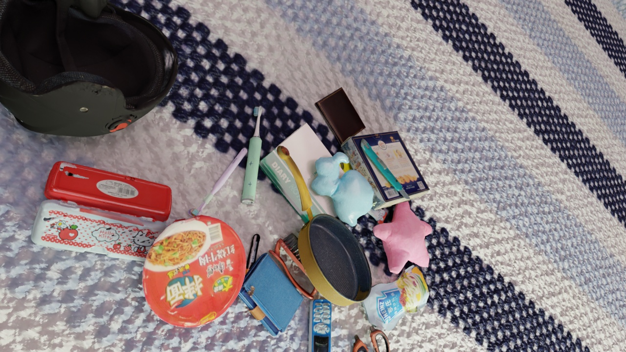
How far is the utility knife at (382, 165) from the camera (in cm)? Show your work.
Edge pixels: (360, 141), (408, 200)
Real span across the line of sight ≈ 17.6 cm
Apparent span = √((408 - 360)² + (200 - 141)²) = 76 px
Focal length ≈ 450 px
Depth = focal length × real span / apparent span = 450 × 17.6 / 76 = 104.2 cm
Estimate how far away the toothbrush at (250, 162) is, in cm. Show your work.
Edge pixels: (260, 106), (247, 204)
Real span across the line of sight ≈ 21.1 cm
Apparent span = √((260 - 247)² + (204 - 106)²) = 99 px
Depth = focal length × real span / apparent span = 450 × 21.1 / 99 = 95.9 cm
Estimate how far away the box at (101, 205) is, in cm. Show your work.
Edge pixels: (42, 201), (164, 229)
Real span across the line of sight ≈ 21.2 cm
Apparent span = √((164 - 42)² + (229 - 201)²) = 125 px
Depth = focal length × real span / apparent span = 450 × 21.2 / 125 = 76.3 cm
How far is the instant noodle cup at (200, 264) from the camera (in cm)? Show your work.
Edge pixels: (195, 216), (195, 326)
Real span across the line of sight ≈ 19.6 cm
Apparent span = 326 - 216 = 110 px
Depth = focal length × real span / apparent span = 450 × 19.6 / 110 = 80.2 cm
